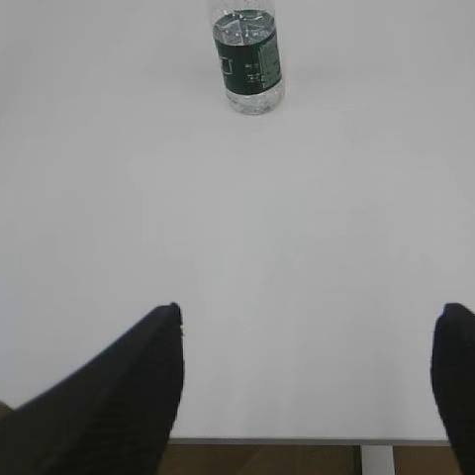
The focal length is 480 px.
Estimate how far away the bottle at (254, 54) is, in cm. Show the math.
True span ≈ 5.4 cm
Endpoints: (220, 59), (277, 51)
Span in pixels = √((277 - 220)² + (59 - 51)²) = 58 px
Distance from the camera = focal length × true span / span in pixels = 480 × 5.4 / 58 = 44.7 cm
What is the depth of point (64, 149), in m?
0.472
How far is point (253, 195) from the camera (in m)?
0.430
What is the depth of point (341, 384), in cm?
32.7
